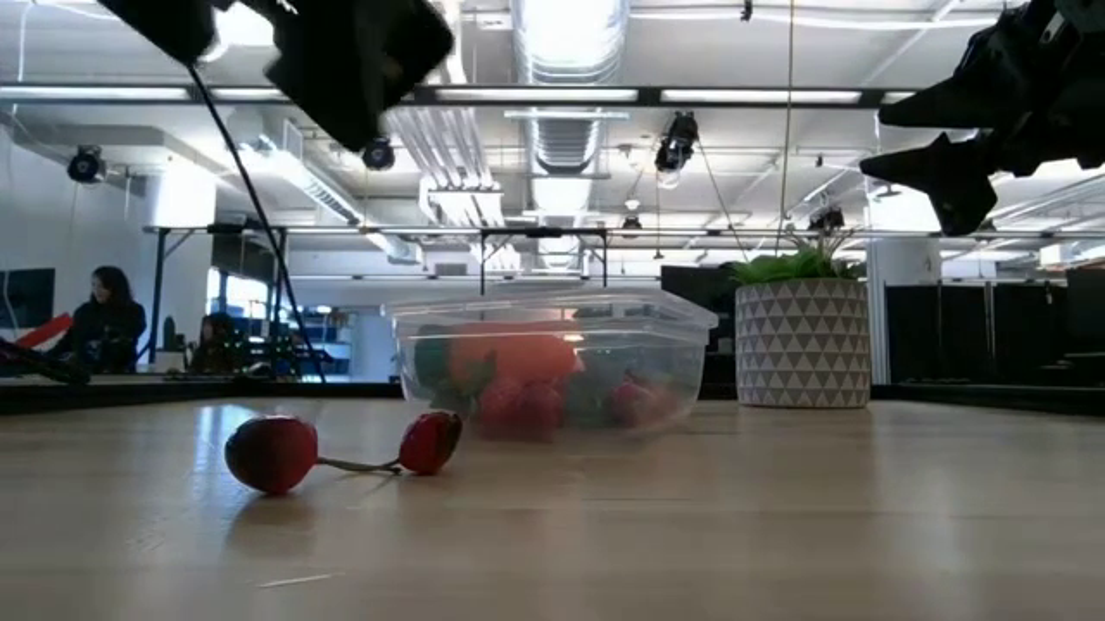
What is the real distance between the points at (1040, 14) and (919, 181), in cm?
11.5
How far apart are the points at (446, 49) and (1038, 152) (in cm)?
39.0
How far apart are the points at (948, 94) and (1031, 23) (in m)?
0.056
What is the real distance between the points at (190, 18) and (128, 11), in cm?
2.0
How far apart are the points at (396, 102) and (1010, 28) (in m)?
0.424
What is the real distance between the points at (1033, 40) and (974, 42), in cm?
3.9
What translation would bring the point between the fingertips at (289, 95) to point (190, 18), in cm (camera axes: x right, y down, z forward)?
-1.0, -0.8, -2.6
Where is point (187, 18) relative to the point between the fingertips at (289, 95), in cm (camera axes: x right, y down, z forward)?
-1.1, -0.8, -2.6
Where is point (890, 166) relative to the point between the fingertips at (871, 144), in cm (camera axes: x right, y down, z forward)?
2.2, 1.3, 1.4
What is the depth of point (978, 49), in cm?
41.5
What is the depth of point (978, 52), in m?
0.416
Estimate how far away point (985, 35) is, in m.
0.403
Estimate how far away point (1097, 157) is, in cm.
37.8
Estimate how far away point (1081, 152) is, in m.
0.375
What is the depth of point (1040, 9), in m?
0.342
